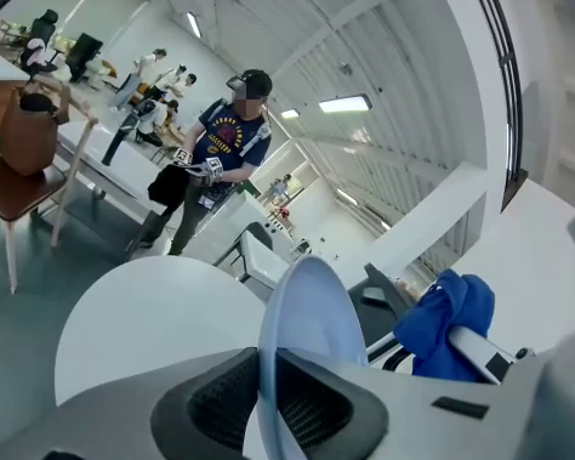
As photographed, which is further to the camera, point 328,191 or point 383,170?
point 328,191

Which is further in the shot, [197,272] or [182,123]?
[182,123]

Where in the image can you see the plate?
(313, 310)

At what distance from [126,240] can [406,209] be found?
4380 mm

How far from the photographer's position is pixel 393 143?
253.4 cm

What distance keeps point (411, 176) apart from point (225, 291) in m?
3.288

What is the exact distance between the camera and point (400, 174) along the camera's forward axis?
9.646 ft

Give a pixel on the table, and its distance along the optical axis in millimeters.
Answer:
(137,325), 186 millimeters

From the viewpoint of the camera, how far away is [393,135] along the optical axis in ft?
7.821

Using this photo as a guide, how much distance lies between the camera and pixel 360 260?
139.8cm

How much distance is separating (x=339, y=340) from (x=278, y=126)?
577.5 centimetres

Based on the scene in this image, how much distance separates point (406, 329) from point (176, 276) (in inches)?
15.26

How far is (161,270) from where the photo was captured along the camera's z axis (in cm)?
29.2

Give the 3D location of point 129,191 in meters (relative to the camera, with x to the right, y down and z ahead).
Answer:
(-0.677, -0.196, 0.631)

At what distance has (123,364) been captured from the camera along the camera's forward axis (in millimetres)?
133

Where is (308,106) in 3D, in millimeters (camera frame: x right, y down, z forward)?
(522, -2776, 3835)

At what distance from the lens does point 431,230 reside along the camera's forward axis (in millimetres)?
1247

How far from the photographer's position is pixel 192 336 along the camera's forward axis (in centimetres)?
25.1

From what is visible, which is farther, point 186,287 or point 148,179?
point 148,179
